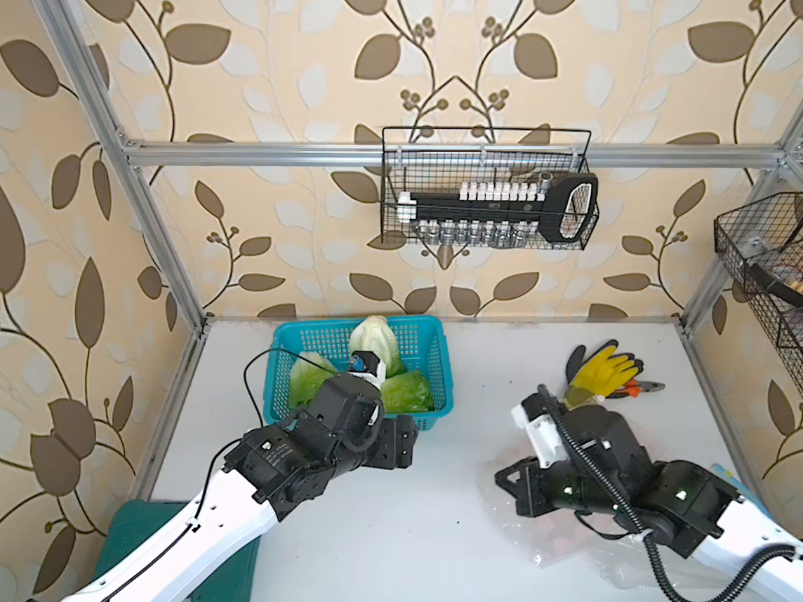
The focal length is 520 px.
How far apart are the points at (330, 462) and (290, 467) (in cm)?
5.5
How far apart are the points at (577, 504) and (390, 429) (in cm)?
23.7
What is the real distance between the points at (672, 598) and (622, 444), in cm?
14.7
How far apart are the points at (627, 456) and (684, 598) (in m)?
0.137
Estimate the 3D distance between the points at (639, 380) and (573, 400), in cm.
16.5
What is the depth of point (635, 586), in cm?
83.9
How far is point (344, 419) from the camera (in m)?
0.540
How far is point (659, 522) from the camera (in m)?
0.491
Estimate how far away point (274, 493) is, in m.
0.471
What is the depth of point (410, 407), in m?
0.961
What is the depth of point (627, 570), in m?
0.845
